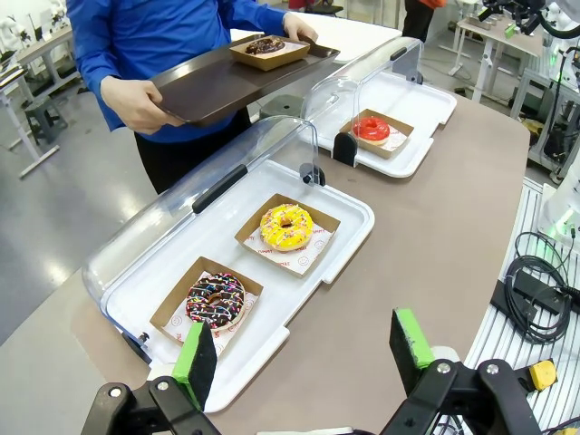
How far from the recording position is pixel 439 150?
2.433 feet

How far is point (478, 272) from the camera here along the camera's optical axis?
20.71 inches

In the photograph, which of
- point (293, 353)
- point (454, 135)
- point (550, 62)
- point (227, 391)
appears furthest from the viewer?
point (550, 62)

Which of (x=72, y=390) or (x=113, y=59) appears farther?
(x=72, y=390)

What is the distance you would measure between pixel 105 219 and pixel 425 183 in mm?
1814

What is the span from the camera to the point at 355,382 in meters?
0.429

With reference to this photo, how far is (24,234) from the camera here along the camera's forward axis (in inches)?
69.50

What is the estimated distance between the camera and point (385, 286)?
0.525m

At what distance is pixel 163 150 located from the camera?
815 millimetres

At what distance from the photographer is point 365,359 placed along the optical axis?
0.451 m

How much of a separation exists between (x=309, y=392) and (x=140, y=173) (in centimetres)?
199.0

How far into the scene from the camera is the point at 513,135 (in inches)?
30.97

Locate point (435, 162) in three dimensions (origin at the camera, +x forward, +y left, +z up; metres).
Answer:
(0.714, -0.343, 0.141)

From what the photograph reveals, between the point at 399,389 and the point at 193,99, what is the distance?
58.4 cm

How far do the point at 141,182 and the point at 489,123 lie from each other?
6.350 feet

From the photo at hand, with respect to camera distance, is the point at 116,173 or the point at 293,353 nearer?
the point at 293,353

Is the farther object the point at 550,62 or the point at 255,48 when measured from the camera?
the point at 550,62

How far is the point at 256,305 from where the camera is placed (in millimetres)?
505

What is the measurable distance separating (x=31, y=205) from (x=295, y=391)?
2.505 m

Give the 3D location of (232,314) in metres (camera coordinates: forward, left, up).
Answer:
(0.465, 0.084, -0.136)

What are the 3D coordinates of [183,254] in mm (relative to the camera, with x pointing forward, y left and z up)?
(575, 193, -58)

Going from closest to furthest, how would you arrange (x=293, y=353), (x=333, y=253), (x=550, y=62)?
(x=293, y=353) → (x=333, y=253) → (x=550, y=62)

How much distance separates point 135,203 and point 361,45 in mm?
1532
